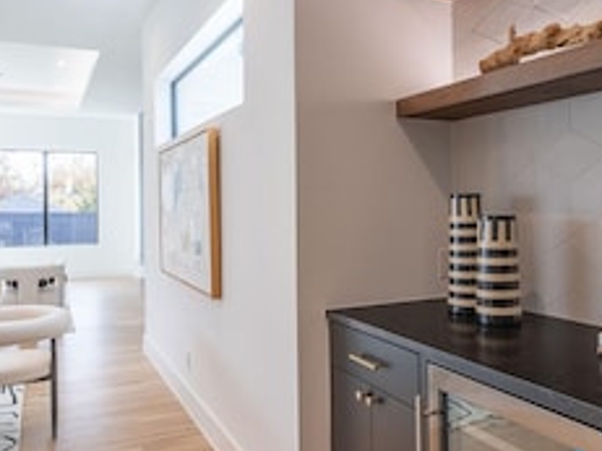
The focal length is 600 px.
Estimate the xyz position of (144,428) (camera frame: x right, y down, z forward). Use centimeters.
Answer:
(-85, 113, 351)

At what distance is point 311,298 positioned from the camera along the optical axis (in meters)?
2.11

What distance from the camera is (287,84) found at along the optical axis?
82.7 inches

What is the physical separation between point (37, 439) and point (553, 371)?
9.84 feet

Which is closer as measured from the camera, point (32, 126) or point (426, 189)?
point (426, 189)

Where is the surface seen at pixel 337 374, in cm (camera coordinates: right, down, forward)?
(14, 51, 211)

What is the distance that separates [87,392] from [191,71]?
2283mm

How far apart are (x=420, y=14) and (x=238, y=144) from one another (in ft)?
3.14

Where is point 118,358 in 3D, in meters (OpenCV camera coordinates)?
(-1.47, 1.08, 5.15)

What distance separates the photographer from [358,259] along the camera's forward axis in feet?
7.15

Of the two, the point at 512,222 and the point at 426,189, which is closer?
the point at 512,222

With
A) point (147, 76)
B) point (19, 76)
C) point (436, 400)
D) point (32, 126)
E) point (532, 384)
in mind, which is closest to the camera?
point (532, 384)

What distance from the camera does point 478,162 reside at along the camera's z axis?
218 cm

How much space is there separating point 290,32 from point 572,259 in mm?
1206

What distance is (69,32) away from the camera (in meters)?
5.46

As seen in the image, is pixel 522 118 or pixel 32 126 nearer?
pixel 522 118

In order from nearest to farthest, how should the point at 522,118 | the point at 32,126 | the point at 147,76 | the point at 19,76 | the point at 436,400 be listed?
the point at 436,400, the point at 522,118, the point at 147,76, the point at 19,76, the point at 32,126

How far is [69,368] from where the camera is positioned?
487 cm

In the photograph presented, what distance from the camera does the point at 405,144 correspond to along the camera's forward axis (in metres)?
2.23

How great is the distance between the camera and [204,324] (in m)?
3.32

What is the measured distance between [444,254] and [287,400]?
0.81 metres

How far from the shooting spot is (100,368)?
4.84 metres

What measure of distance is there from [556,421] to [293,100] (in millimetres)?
1322
